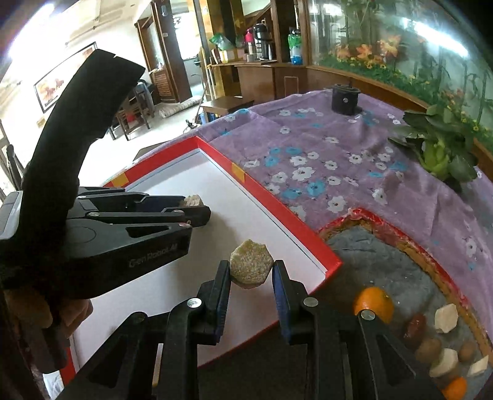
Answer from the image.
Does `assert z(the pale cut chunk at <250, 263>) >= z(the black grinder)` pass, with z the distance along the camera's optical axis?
no

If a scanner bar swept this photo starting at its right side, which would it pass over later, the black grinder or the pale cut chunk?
the pale cut chunk

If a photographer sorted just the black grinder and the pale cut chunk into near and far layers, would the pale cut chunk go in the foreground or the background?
the foreground

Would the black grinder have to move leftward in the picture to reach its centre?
yes

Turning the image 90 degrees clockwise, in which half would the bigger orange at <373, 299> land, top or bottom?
bottom

